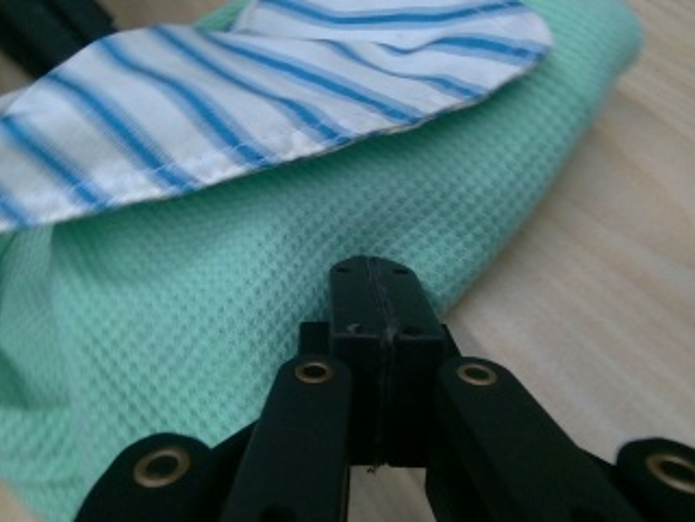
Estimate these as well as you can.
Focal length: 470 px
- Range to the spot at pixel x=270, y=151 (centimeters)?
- Somewhere near 10.8 cm.
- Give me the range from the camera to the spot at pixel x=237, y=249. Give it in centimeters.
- I'd say 9.2 cm.
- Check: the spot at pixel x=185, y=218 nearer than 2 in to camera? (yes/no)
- No.
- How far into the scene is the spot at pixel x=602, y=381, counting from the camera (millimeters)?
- 106 mm or so.
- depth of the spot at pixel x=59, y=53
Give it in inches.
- Approximately 5.5 in.
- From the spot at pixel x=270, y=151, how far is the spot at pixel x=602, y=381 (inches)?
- The distance is about 3.5 in.
